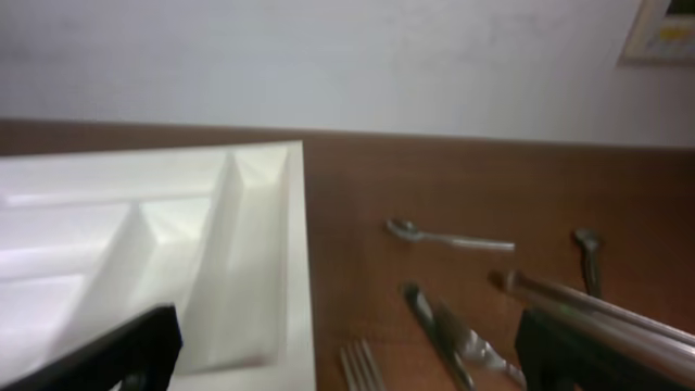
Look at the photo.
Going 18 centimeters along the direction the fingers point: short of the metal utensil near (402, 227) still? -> yes
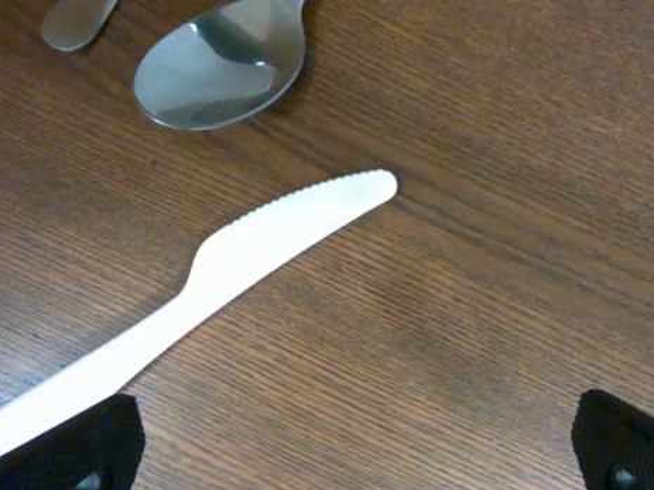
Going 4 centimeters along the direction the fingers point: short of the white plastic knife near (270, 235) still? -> yes
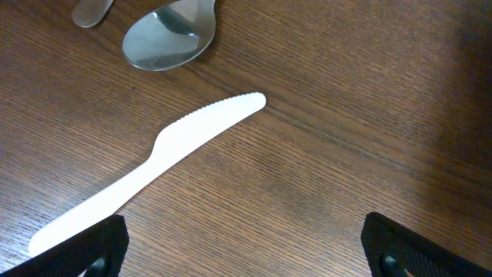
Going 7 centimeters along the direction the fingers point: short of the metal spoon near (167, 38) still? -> yes
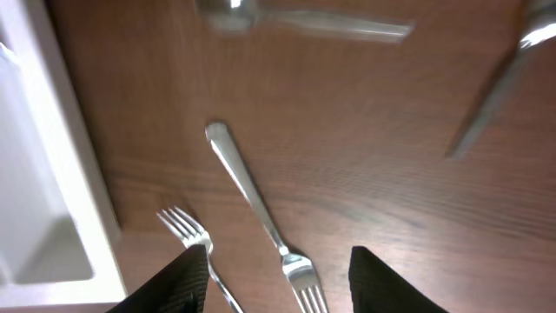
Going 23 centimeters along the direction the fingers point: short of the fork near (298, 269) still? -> no
